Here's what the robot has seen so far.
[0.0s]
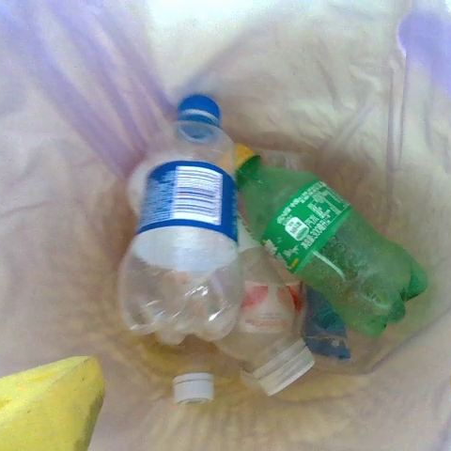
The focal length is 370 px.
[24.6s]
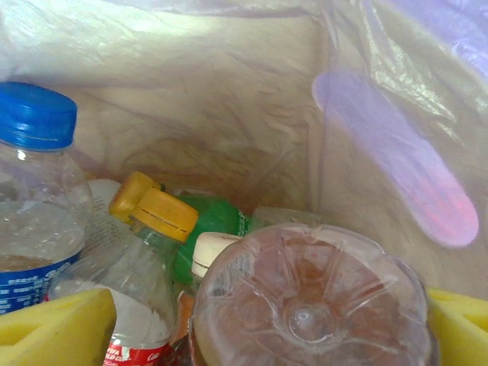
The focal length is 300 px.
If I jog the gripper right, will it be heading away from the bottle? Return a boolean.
True
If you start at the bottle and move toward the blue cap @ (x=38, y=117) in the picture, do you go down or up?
up
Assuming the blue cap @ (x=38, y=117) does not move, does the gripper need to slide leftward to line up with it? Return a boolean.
True
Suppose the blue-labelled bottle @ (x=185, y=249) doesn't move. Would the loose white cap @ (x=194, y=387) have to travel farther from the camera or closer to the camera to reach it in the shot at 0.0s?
closer
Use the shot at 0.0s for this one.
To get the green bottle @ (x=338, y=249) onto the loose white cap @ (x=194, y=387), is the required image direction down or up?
down
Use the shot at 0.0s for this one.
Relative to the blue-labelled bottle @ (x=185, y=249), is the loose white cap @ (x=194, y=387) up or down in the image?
down
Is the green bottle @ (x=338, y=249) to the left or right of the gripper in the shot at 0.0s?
right
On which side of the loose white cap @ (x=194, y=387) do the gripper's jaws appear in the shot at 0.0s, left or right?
right
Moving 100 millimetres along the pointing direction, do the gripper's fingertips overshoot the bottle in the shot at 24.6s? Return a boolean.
True
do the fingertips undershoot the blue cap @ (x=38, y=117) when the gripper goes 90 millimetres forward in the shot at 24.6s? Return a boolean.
False
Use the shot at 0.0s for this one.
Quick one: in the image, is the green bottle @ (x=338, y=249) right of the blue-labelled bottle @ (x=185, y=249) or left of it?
right
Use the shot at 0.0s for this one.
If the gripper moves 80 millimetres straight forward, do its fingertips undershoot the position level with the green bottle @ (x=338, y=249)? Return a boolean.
True
